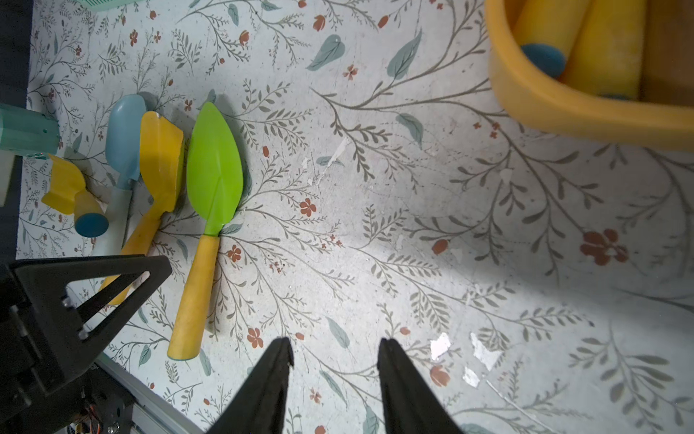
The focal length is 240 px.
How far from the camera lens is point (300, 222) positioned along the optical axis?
0.203 metres

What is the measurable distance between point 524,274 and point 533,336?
0.110 ft

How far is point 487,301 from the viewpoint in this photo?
0.497 ft

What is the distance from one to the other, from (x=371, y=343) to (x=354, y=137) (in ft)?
0.473

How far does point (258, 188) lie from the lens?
0.726ft

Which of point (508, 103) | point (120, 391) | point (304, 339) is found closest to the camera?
point (508, 103)

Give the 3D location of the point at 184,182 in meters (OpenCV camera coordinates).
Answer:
(-0.161, -0.030, 0.259)

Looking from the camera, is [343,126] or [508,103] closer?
[508,103]

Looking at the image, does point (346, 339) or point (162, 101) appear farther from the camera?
point (162, 101)

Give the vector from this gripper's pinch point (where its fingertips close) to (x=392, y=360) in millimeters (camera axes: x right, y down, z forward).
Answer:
(19, -4, -12)

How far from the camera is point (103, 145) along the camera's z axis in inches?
12.53

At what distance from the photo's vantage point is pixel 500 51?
0.091 meters

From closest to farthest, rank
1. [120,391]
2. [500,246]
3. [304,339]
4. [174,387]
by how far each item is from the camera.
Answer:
[500,246] → [304,339] → [174,387] → [120,391]

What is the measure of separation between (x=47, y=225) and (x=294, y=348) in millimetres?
461

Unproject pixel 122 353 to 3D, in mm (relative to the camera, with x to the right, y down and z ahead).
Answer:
(-267, 164, 303)

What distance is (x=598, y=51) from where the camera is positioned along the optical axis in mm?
101

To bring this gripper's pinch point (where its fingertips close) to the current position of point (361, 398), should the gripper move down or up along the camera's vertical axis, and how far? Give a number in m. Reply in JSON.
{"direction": "down", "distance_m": 0.080}

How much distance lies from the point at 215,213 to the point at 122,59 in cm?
24.5

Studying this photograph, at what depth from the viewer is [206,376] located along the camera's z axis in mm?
247

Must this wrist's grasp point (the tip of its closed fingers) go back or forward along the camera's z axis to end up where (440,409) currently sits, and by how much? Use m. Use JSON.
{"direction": "back", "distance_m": 0.032}

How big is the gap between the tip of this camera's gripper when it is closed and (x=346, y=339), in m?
0.102

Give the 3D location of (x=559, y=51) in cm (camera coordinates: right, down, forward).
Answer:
(9.3, -6.2, 10.0)

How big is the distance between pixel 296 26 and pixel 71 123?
382mm

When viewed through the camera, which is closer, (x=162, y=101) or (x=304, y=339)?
(x=304, y=339)

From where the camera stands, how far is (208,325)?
24.6 cm

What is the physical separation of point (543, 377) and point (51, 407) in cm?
50.3

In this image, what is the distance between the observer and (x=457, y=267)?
15.8 centimetres
